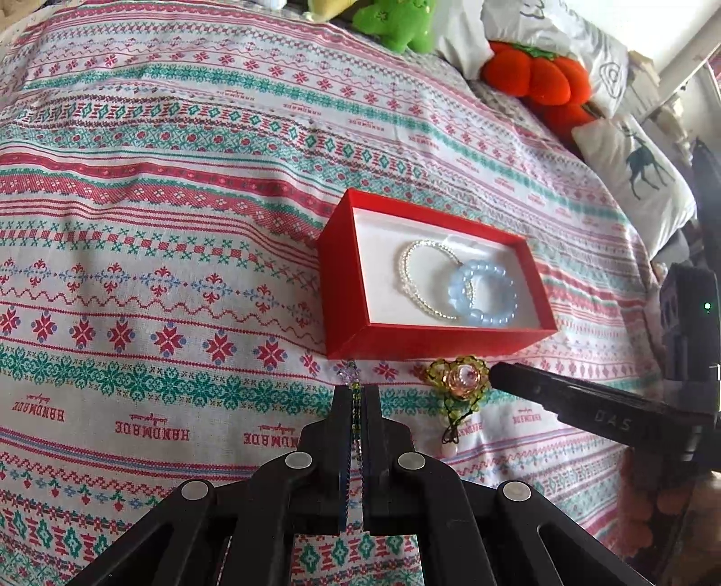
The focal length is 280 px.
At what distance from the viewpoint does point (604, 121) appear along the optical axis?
2.069 ft

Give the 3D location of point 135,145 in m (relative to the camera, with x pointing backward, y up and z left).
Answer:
(-0.190, 0.122, 0.175)

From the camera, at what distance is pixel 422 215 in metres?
0.23

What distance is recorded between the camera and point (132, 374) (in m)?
0.14

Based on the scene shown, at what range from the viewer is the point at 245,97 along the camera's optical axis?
26.5cm

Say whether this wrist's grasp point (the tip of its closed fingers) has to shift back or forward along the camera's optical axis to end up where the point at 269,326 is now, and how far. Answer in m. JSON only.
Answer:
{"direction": "forward", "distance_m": 0.053}

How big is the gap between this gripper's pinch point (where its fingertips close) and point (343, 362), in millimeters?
83

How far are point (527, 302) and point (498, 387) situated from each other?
0.09 metres

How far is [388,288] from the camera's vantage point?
0.693ft

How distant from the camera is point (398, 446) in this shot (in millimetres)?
88

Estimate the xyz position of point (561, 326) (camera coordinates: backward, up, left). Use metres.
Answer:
(-0.333, -0.028, -0.235)

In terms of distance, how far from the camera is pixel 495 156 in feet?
1.36

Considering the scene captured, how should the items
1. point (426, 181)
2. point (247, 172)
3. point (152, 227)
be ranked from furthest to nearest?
1. point (426, 181)
2. point (247, 172)
3. point (152, 227)

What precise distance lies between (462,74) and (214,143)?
0.73 metres

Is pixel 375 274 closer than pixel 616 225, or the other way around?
pixel 375 274

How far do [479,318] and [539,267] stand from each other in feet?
0.64

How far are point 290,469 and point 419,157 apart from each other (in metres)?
0.34

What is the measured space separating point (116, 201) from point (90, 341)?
3.70 inches

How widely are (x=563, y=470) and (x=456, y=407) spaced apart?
149 millimetres

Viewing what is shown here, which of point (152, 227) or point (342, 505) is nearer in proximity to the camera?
point (342, 505)

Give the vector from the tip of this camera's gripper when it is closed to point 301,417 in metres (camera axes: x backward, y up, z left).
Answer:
(-0.049, -0.031, 0.034)

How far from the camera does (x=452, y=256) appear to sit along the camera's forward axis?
0.816ft

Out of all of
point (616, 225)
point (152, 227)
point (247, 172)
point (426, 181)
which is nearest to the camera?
point (152, 227)

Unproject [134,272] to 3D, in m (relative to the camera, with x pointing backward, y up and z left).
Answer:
(-0.153, 0.017, 0.128)

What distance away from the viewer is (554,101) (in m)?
0.64

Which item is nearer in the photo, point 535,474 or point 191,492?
point 191,492

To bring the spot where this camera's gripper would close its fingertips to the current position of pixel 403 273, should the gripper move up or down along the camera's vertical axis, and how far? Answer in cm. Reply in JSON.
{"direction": "up", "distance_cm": 5.5}
